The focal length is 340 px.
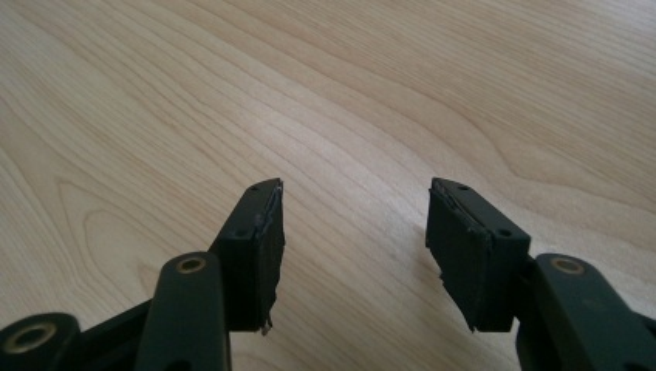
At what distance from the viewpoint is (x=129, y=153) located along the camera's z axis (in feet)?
0.550

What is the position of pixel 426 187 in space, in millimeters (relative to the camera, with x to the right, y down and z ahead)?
(40, 1, 134)

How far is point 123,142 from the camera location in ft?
0.560

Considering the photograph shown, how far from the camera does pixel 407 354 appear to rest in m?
0.116

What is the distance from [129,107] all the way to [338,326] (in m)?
0.155

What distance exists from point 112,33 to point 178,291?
0.681 ft

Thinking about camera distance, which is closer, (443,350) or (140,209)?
(443,350)

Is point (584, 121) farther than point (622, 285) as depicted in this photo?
Yes

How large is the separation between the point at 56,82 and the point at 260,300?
20.7 cm

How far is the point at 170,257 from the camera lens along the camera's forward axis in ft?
0.475

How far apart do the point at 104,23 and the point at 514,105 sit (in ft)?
0.772

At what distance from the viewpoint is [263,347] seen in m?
0.125

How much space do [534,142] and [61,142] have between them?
9.05 inches

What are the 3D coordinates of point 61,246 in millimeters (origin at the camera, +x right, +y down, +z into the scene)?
(-125, 28, 156)

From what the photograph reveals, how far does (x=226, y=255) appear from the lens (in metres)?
0.072

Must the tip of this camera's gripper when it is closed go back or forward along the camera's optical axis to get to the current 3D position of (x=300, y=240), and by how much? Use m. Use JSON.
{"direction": "forward", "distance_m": 0.024}

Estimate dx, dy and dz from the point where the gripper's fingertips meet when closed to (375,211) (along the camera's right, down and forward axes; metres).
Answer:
(0.010, 0.002, 0.023)

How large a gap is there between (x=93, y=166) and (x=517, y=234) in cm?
18.8

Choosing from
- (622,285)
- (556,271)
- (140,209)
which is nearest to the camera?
(556,271)

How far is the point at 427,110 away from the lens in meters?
0.145

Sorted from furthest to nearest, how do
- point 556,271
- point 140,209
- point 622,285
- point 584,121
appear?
point 140,209
point 584,121
point 622,285
point 556,271

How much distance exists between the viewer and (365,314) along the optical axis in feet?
0.403

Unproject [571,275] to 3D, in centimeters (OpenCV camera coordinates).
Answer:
(4.7, 1.7, 6.4)

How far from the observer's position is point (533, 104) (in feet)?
0.451

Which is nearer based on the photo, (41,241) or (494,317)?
(494,317)

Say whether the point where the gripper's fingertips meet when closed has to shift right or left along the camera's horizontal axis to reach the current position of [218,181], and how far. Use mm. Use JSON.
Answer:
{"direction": "left", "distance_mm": 58}

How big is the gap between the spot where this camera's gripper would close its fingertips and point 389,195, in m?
0.029
